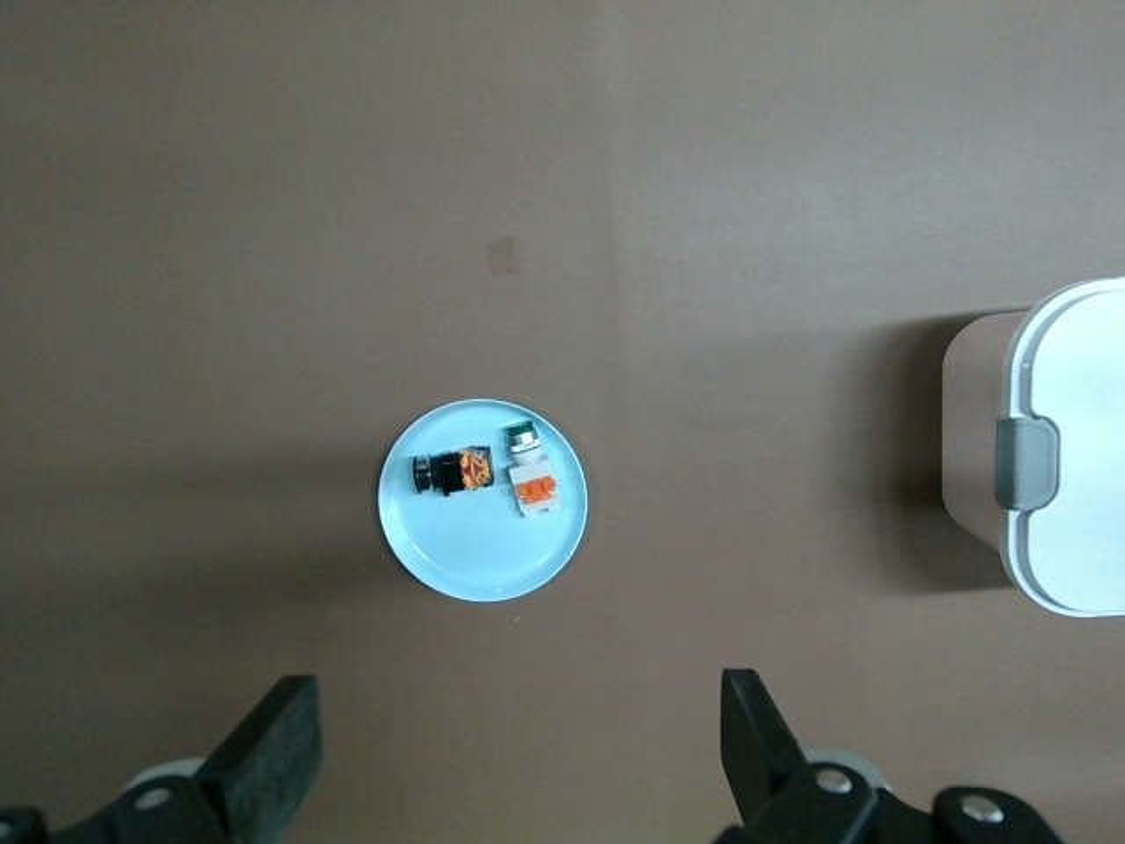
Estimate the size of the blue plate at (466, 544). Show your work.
Physical size ≈ 18.4 cm
Opposite edges: (378, 500), (586, 500)
Size in the image = 586 - 378 = 208 px
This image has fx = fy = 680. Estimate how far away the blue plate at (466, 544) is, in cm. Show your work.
Depth = focal length * physical size / size in the image = 680 * 18.4 / 208 = 60.2 cm
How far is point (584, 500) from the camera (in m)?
0.604
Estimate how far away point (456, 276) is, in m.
0.588
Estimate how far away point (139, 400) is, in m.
0.600
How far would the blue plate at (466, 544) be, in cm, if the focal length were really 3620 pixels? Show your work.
Depth = focal length * physical size / size in the image = 3620 * 18.4 / 208 = 320.2 cm
